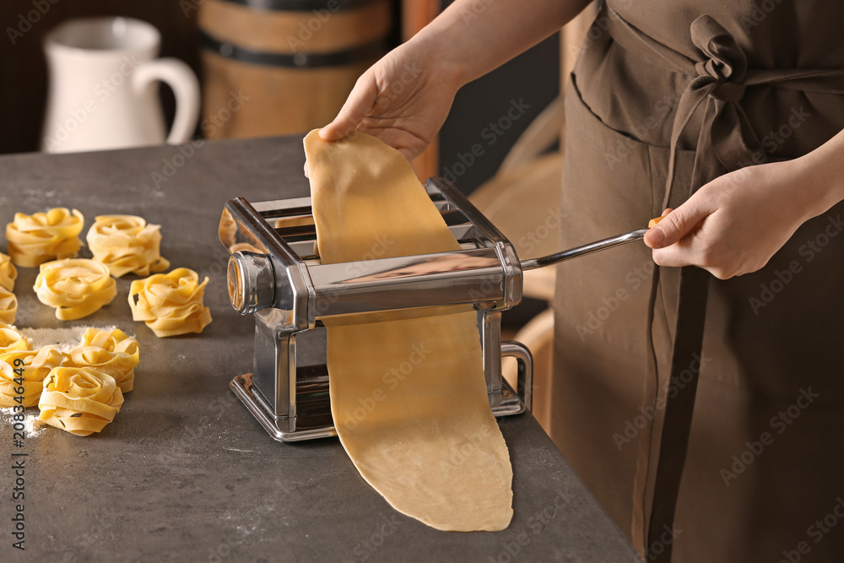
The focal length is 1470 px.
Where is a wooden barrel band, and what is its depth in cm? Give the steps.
Pixel: (298, 56)
Endpoints: (203, 45), (386, 51)
Apparent size = sqrt((386 - 203)**2 + (51 - 45)**2) = 183 px
Actual size ~ 25.4 cm
Distance = focal length * actual size / apparent size = 1470 * 25.4 / 183 = 204.0 cm
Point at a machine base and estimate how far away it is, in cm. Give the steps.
Pixel: (327, 431)
Endpoints: (249, 411), (525, 408)
Apparent size = sqrt((525 - 249)**2 + (411 - 408)**2) = 276 px
Actual size ~ 19.1 cm
Distance = focal length * actual size / apparent size = 1470 * 19.1 / 276 = 101.7 cm
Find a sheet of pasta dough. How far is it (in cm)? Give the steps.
Pixel: (406, 357)
Endpoints: (345, 141), (457, 529)
Apparent size = sqrt((457 - 345)**2 + (529 - 141)**2) = 404 px
Actual size ~ 28.1 cm
Distance = focal length * actual size / apparent size = 1470 * 28.1 / 404 = 102.2 cm
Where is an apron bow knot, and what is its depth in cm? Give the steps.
Pixel: (718, 61)
Endpoints: (704, 15), (731, 101)
Apparent size = sqrt((731 - 704)**2 + (101 - 15)**2) = 90 px
Actual size ~ 6.9 cm
Distance = focal length * actual size / apparent size = 1470 * 6.9 / 90 = 112.7 cm
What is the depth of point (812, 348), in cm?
118.9
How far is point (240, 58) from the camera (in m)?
2.047
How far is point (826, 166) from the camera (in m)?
1.063
